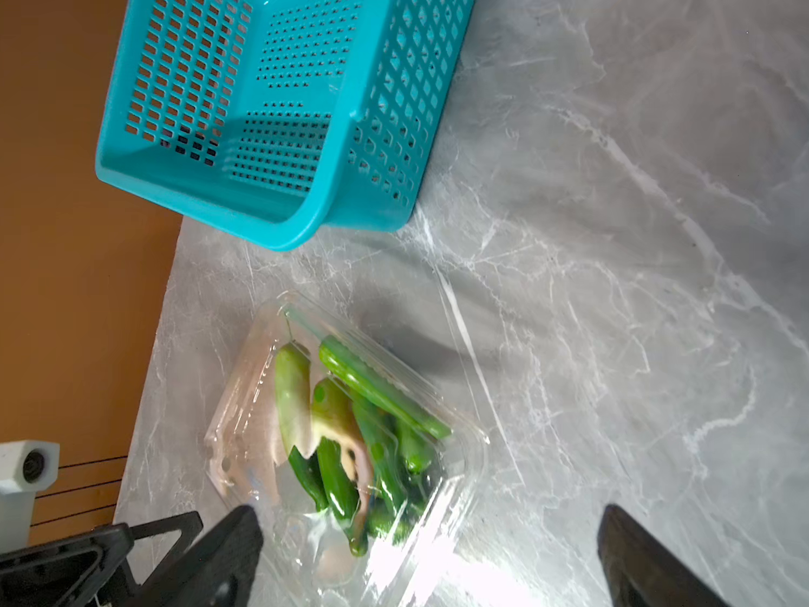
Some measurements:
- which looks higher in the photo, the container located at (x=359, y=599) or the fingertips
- The fingertips.
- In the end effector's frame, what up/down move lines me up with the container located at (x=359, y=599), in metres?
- Down by 0.195 metres.
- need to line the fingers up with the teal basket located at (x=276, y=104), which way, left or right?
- Left.
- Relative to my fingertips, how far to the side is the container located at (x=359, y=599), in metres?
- Left by 0.049 metres.
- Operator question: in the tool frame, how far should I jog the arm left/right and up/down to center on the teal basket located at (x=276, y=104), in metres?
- Left by 0.158 metres, then up by 0.104 metres.
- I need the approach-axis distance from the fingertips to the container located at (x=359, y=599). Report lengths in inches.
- Roughly 3.4 inches.
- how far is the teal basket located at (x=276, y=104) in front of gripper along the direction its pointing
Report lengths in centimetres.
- Roughly 36.3 centimetres.
